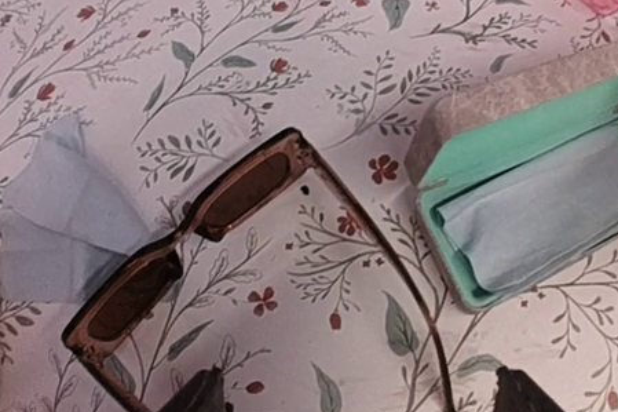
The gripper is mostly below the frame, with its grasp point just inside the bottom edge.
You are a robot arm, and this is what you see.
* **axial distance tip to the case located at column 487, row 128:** 101 millimetres
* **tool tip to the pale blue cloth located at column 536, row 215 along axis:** 133 millimetres
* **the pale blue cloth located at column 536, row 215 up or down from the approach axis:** down
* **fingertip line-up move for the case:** right: 49 millimetres and up: 21 millimetres
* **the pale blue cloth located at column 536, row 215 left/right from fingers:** right: 91 millimetres
